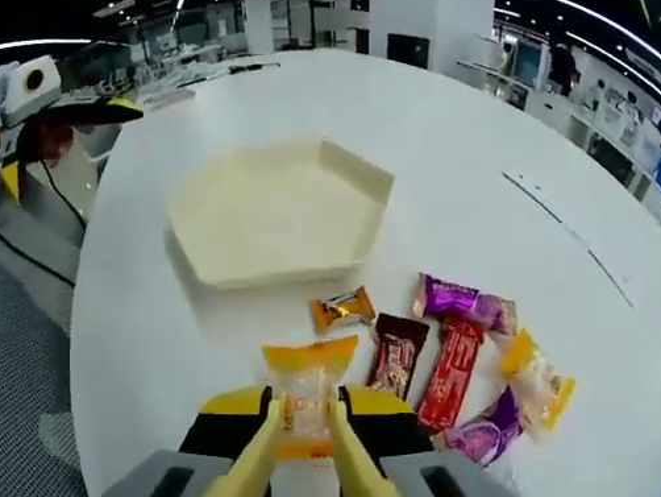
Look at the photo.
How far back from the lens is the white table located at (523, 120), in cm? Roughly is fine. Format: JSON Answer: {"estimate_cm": 62}
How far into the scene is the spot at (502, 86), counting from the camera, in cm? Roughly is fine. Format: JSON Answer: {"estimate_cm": 239}
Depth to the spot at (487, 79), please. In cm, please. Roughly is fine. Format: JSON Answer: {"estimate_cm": 235}
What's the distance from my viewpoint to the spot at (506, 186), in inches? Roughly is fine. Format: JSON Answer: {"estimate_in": 13}
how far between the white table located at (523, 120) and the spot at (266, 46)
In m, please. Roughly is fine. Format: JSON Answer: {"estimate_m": 6.36}
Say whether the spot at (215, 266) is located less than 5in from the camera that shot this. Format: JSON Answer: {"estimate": false}
